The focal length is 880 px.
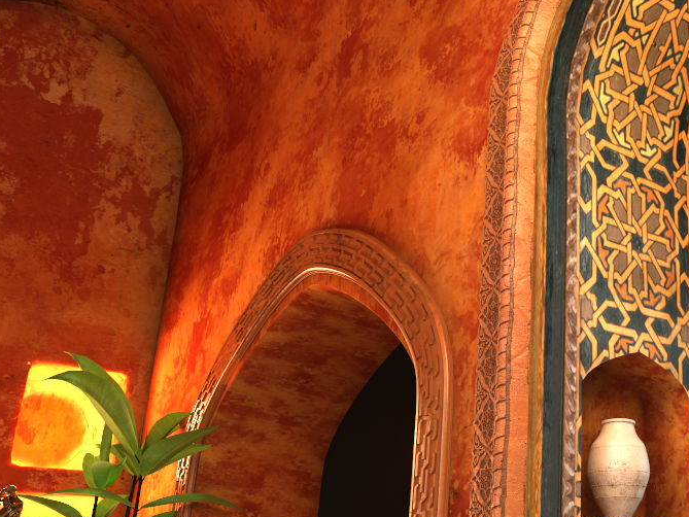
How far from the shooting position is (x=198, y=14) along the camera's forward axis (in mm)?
6766

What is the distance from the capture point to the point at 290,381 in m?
5.65

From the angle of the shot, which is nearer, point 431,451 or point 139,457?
point 431,451

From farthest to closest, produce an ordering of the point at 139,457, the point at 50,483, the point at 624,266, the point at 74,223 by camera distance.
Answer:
1. the point at 74,223
2. the point at 50,483
3. the point at 139,457
4. the point at 624,266

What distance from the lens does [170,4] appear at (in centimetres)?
691

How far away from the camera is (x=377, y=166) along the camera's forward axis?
14.9 ft

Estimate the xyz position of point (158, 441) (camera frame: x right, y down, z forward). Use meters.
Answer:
(-1.04, 1.09, 5.63)

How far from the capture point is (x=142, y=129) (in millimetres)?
7497

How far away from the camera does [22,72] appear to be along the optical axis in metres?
7.19

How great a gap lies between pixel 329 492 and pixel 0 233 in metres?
2.92

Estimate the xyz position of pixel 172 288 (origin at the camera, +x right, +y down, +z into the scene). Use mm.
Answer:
(-1211, 233, 7061)

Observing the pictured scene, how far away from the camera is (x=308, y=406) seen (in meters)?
5.83

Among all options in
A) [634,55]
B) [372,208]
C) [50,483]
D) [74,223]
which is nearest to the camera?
[634,55]

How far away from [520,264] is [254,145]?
3352mm

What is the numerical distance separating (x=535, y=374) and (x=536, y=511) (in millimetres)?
479

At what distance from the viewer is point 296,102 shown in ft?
18.8

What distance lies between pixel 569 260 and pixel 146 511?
406 centimetres

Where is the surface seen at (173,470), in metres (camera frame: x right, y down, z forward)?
(-1.03, 1.37, 6.08)

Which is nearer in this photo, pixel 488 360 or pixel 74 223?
pixel 488 360

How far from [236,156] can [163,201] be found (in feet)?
3.73

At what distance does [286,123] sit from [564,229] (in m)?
2.84

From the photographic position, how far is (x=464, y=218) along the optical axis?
12.1ft

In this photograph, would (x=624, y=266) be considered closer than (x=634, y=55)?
Yes
